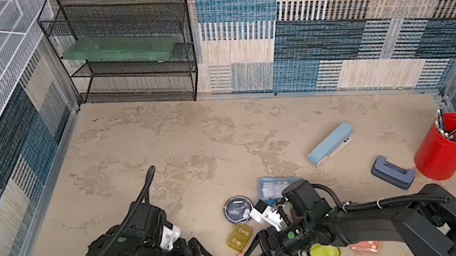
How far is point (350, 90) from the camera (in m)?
1.277
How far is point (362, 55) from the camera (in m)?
1.177
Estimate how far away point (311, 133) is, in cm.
114.0
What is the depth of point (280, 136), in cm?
114.2
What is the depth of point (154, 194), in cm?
100.0
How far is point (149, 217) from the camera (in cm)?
72.5
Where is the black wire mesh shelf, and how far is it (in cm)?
(120, 47), 99.2 cm
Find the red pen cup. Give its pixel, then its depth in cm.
(452, 141), 91.6 cm
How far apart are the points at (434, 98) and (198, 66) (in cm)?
74.5
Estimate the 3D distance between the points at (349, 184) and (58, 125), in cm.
87.7
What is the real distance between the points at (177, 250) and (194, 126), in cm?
47.2
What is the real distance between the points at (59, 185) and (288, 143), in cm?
63.1
